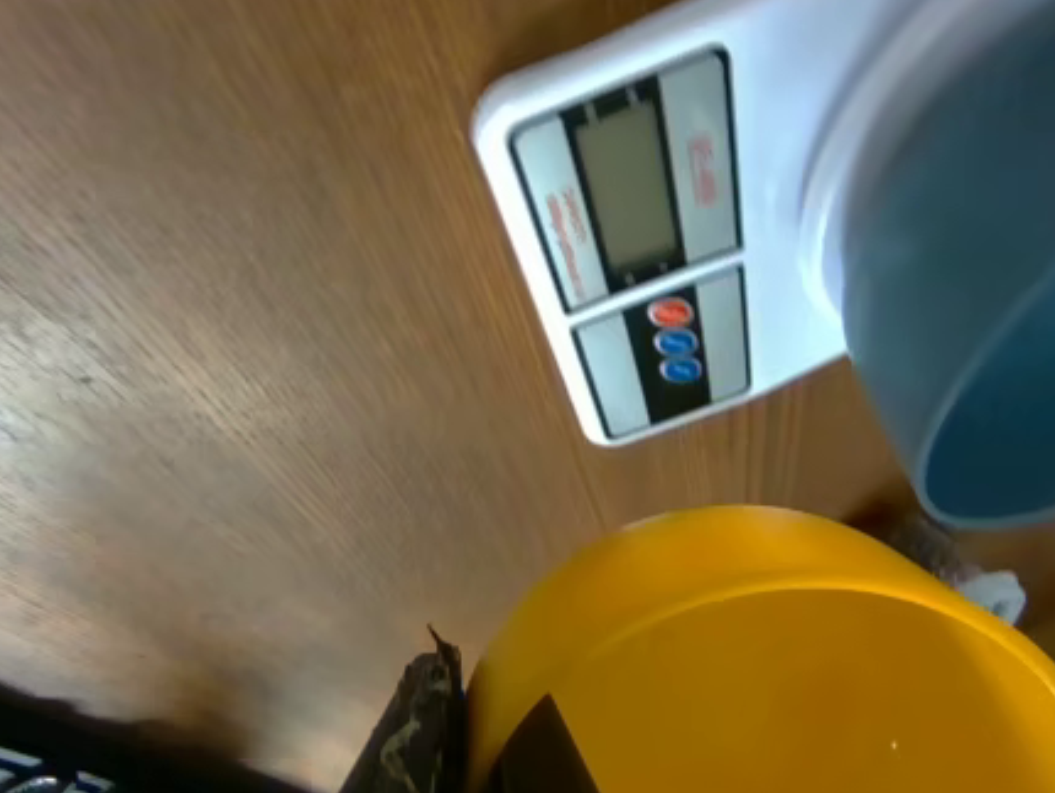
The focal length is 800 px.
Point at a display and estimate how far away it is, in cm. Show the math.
Pixel: (617, 141)
Edges: (588, 196), (665, 178)
Apparent size = √((665 − 588)² + (196 − 178)²) = 79 px
Physical size ≈ 2.1 cm
Depth = focal length × physical size / apparent size = 800 × 2.1 / 79 = 21.3 cm
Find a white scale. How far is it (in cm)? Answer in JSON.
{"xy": [680, 146], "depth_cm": 20.6}
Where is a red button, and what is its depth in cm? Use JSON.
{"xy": [671, 313], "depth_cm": 25.3}
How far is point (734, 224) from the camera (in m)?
0.230
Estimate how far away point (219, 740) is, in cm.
41.1
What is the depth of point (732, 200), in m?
0.223
